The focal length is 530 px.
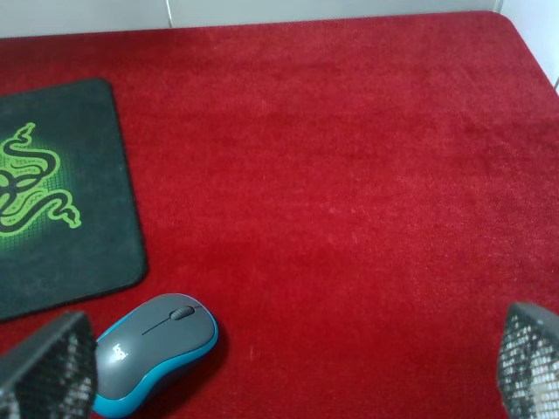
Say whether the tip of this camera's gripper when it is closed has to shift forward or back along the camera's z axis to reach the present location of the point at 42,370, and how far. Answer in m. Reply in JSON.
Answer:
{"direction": "back", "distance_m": 0.025}

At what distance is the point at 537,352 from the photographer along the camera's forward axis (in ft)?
0.380

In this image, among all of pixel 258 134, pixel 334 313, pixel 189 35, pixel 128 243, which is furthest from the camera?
pixel 189 35

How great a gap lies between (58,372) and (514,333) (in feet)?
0.321

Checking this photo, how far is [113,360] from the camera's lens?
33.9 centimetres

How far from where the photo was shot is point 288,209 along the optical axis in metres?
0.461

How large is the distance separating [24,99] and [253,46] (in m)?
0.254

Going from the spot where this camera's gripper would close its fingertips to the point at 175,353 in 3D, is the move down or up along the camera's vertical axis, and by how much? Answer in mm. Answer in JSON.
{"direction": "down", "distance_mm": 64}

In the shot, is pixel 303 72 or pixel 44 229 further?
pixel 303 72

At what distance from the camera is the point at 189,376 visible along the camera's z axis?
36.9cm

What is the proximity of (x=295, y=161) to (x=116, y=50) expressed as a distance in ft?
0.896

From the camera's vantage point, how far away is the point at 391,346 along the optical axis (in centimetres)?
38.0

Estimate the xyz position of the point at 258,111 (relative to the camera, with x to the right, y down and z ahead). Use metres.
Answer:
(-0.023, -0.101, 0.545)

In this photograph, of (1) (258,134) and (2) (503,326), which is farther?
(1) (258,134)

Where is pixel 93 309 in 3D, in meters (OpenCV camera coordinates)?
(-0.142, 0.075, 0.405)

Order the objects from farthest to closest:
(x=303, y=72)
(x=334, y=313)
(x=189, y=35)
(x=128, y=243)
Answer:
(x=189, y=35) > (x=303, y=72) > (x=128, y=243) > (x=334, y=313)

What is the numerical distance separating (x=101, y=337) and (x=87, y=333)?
257 millimetres

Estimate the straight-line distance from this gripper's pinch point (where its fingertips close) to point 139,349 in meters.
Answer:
0.250

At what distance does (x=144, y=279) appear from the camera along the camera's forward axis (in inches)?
16.54

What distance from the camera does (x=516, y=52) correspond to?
1.961 ft

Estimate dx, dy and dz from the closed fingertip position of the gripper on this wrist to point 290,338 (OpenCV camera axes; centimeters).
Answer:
(0.4, 6.3, 26.5)

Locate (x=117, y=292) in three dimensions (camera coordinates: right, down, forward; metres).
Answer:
(-0.127, 0.064, 0.414)

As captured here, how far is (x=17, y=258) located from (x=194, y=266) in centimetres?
14.3

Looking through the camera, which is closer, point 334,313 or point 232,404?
point 232,404

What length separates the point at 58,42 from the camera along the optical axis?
0.631 metres

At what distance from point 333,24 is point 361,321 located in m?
0.397

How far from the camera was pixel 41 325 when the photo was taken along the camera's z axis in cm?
39.7
